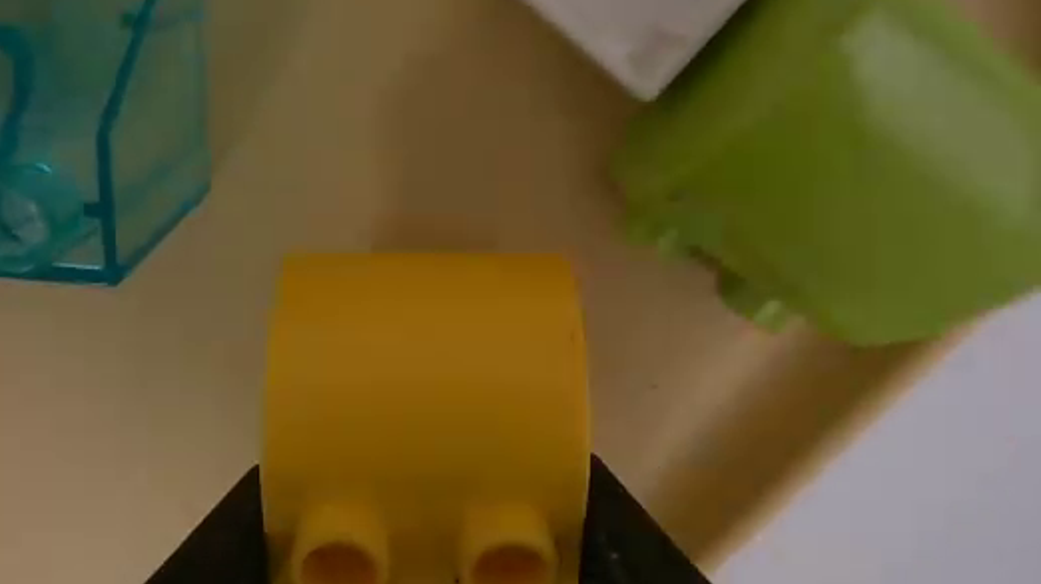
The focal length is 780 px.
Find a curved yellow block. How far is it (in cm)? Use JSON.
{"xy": [423, 373], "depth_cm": 7.6}
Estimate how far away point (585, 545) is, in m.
0.07
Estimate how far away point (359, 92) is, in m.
0.10
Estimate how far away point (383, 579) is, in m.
0.07
